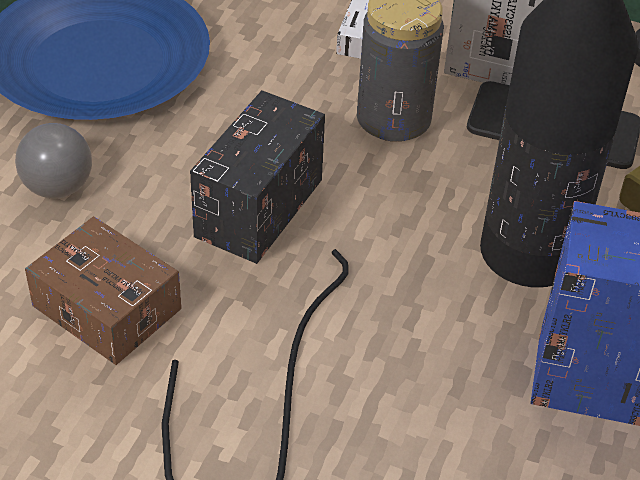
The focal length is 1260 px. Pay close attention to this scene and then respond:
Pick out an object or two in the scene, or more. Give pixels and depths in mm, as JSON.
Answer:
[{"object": "jar", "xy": [399, 67], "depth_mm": 1124}]

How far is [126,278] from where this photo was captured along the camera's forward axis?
1.003 m

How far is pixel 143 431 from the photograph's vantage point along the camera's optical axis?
37.85 inches

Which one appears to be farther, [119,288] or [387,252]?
[387,252]

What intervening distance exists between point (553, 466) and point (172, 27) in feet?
1.995

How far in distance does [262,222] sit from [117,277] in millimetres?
133

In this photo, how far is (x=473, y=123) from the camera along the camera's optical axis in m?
1.206

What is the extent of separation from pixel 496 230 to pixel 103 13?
0.503 m

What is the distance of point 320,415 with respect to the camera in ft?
3.207

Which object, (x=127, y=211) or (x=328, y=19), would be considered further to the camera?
(x=328, y=19)

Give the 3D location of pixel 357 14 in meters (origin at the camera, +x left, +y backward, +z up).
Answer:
(-0.038, -1.288, 0.231)

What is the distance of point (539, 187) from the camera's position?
0.993m

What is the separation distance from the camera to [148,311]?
3.289 ft

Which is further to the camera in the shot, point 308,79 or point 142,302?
point 308,79

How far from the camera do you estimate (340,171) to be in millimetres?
1166

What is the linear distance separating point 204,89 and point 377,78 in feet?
0.631

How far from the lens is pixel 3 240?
3.582 ft

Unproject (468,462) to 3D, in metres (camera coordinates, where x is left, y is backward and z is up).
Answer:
(-0.112, -0.953, -0.168)
